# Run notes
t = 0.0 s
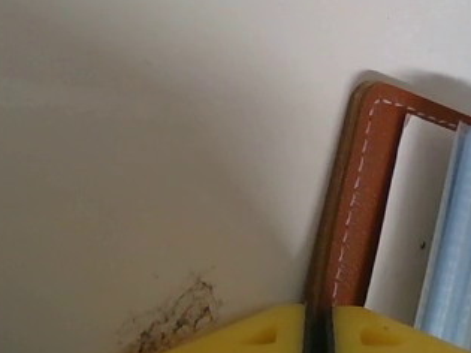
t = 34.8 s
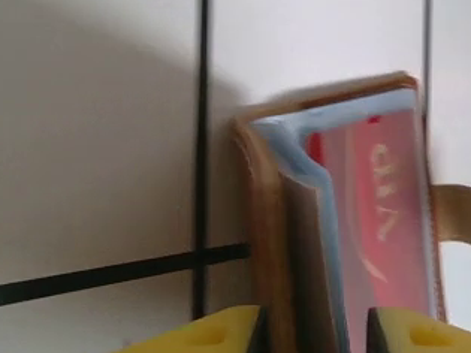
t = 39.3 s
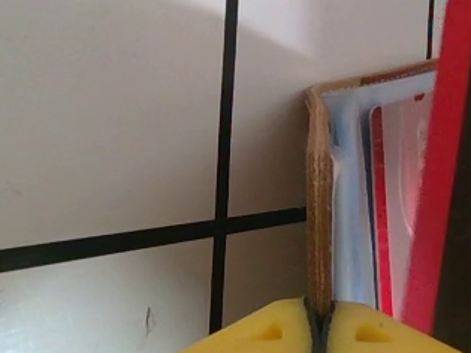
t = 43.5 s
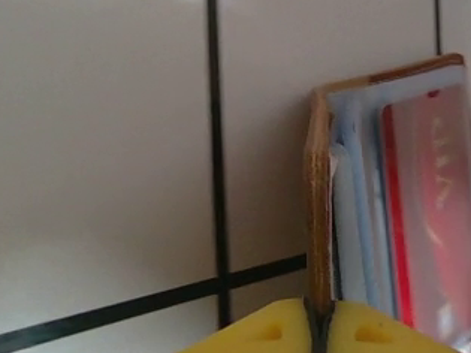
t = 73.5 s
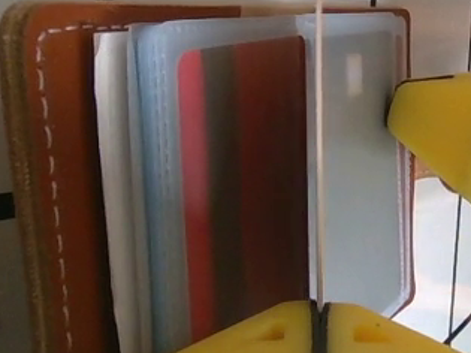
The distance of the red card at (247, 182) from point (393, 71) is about 8.7cm.
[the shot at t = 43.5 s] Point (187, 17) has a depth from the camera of 13.8cm.
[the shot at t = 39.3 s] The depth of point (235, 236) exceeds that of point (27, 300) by 3.5cm.
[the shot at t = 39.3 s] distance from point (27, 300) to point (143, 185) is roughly 3.0cm
